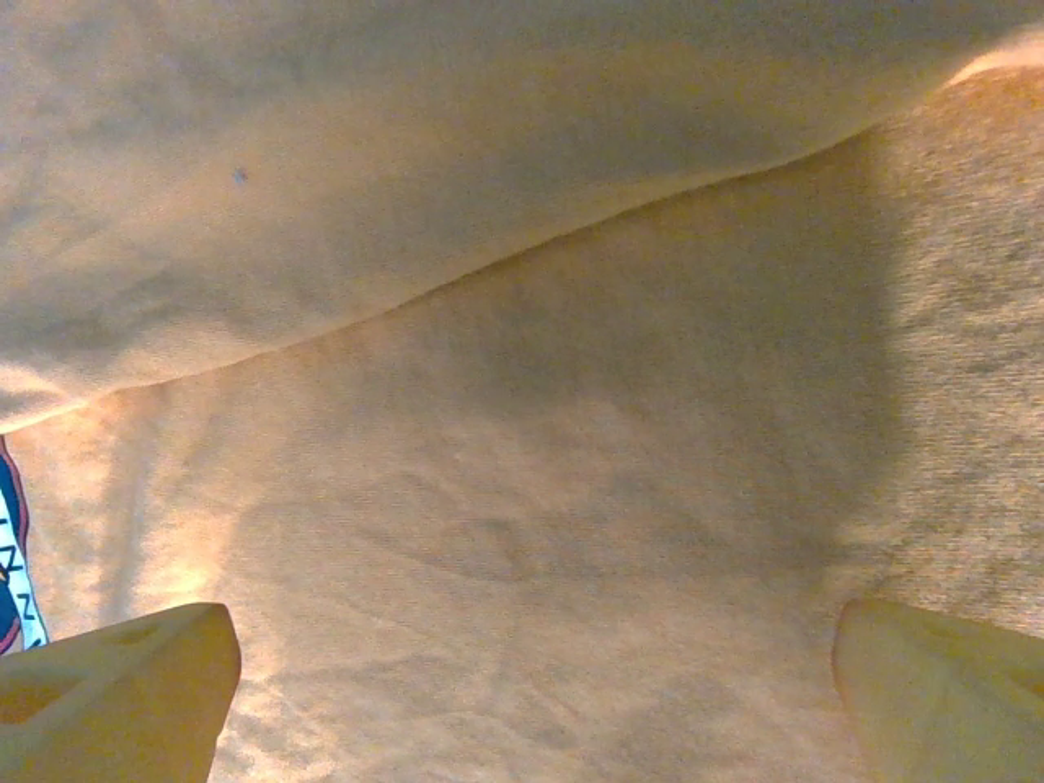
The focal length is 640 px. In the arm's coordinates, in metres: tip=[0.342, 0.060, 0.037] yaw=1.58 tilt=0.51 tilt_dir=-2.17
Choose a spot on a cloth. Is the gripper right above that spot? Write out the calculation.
Cloth: at (534, 354)
Going straight down, the gripper lands at: (594, 563)
Offset right in the image ≈ -0.011 m
Offset up in the image ≈ 0.038 m
Image right, in the arm's axes = (cos(yaw), sin(yaw)) = (cos(1.58), sin(1.58)) = (-0.009, 1.000)
Image up, in the arm's axes = (-sin(yaw), cos(yaw)) = (-1.000, -0.009)
Move = offset right × image right + offset up × image up = -0.011 × (-0.009, 1.000) + 0.038 × (-1.000, -0.009) = (-0.038, -0.011) m
New position = tip + move = (0.342, 0.060) + (-0.038, -0.011) = (0.304, 0.049) m
Length of the move = √((-0.038)² + (-0.011)²) = 0.040 m
Lined up (within 0.02 m)? 0.040 ≥ 0.02, so no
